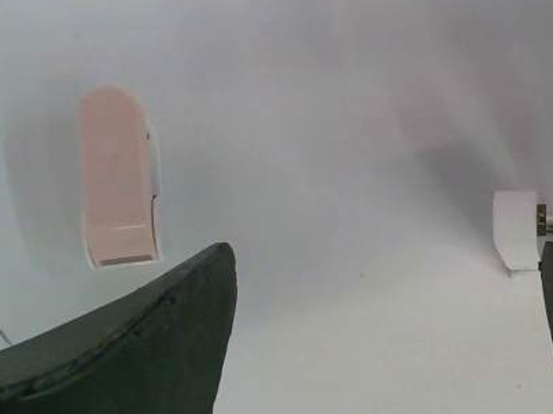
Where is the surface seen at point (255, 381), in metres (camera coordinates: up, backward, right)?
(-0.070, -0.247, -0.007)

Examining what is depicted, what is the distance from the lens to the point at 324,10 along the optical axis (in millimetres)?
291

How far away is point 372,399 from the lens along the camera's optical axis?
24.7 cm

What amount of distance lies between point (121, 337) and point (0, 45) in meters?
0.22

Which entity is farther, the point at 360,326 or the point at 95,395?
the point at 360,326

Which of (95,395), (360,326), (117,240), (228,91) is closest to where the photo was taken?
(95,395)

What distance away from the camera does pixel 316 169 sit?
27.1 centimetres

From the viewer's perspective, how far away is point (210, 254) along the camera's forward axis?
0.14 meters

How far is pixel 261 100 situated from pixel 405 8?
0.09 meters

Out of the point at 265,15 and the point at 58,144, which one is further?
the point at 265,15

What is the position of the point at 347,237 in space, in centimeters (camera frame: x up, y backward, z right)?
(-1.4, -26.3, 3.2)

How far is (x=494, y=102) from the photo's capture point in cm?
28.4

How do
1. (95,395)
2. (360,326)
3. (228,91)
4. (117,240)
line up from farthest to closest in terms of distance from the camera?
(228,91), (360,326), (117,240), (95,395)

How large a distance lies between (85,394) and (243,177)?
189 mm

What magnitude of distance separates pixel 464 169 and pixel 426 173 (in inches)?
0.78

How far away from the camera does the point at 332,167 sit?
0.27 metres

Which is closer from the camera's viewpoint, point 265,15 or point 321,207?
point 321,207

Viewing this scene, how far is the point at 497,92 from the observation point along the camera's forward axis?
285 mm

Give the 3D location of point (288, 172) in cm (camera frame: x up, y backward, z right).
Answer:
(1.6, -27.0, 0.7)

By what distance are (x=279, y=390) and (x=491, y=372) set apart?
0.305ft

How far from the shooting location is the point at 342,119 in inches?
10.91

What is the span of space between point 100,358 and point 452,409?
0.650 ft

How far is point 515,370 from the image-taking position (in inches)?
9.89
